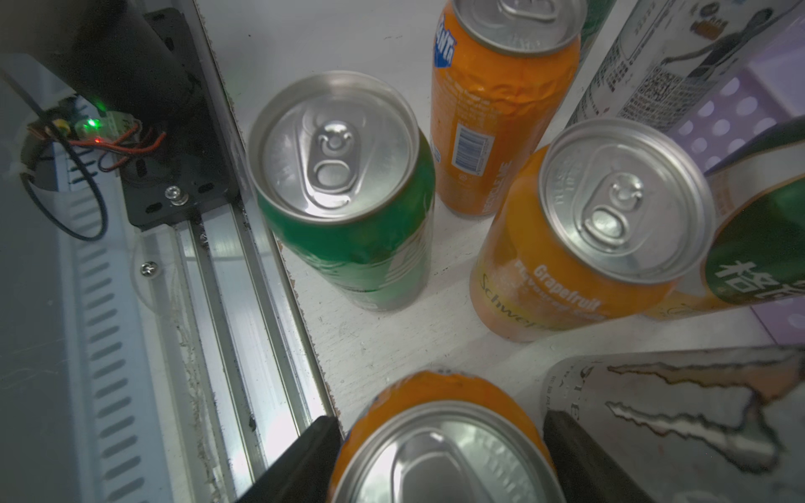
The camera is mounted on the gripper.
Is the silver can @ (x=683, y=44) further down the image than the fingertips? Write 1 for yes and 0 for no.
0

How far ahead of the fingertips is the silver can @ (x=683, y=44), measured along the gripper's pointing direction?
approximately 81 mm

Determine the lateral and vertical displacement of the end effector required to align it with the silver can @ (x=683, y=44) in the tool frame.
102 mm right, then 112 mm up

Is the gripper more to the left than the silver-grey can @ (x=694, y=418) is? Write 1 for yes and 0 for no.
1

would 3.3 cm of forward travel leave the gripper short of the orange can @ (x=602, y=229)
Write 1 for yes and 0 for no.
0

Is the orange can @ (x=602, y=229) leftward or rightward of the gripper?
right

